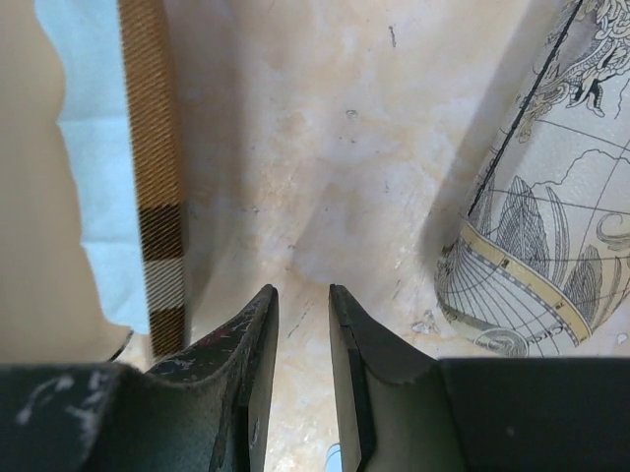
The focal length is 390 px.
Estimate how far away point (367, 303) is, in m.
0.171
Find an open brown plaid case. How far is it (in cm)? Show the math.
Position in the image: (153, 147)
Opposite edges: (135, 179), (179, 175)
Apparent span = sqrt((179 - 135)**2 + (179 - 175)**2) = 44 px
Actual span ~ 1.2 cm
Depth = focal length * actual span / apparent span = 390 * 1.2 / 44 = 10.6 cm
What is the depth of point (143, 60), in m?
0.101
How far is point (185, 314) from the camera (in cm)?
12.6
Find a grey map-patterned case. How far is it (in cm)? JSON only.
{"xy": [551, 226], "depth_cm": 11.6}
